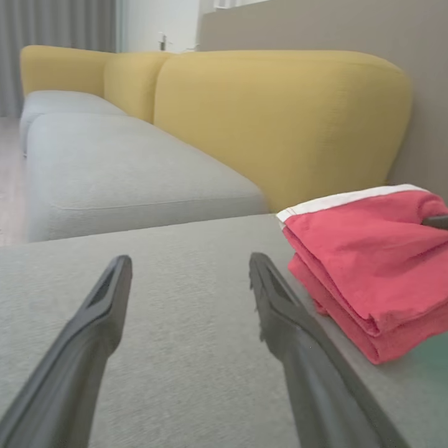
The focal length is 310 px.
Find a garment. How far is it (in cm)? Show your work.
Position in the image: (387, 274)
Opposite edges: (371, 189), (432, 335)
Size in the image = √((432 - 371)² + (335 - 189)²) = 158 px
Actual size ≈ 14.5 cm
Depth = focal length · actual size / size in the image = 310 · 14.5 / 158 = 28.4 cm
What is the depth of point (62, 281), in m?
0.314
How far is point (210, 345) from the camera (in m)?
0.255
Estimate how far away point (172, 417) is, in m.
0.201
